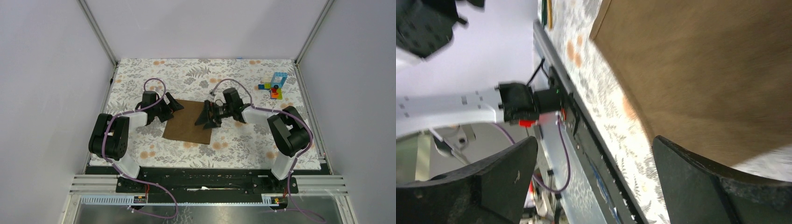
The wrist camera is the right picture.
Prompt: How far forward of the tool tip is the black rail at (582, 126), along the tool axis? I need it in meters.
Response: 0.177 m

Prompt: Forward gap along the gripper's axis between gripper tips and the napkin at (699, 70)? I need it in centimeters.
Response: 5.4 cm

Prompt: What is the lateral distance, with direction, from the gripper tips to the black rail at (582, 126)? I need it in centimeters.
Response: Left by 2.7 cm

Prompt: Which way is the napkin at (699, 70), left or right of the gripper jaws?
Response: Right

